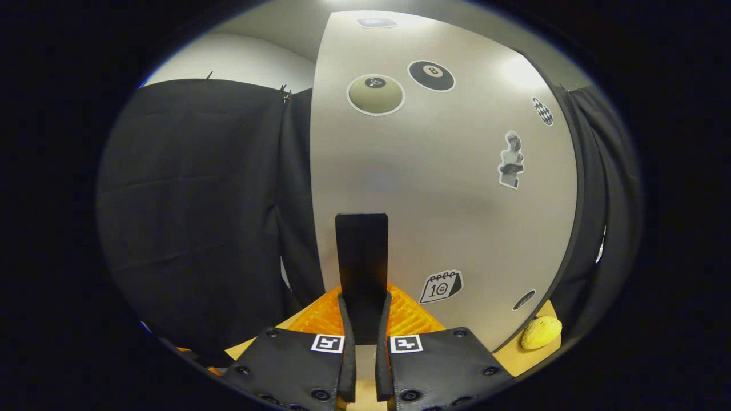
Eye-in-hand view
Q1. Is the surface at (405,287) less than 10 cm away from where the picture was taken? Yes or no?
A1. No.

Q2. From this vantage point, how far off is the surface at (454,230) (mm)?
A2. ~125 mm.

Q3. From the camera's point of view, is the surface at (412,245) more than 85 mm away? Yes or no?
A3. Yes.

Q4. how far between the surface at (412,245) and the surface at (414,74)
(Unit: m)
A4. ~0.156 m.

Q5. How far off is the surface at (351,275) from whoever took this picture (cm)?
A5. ~9.8 cm.

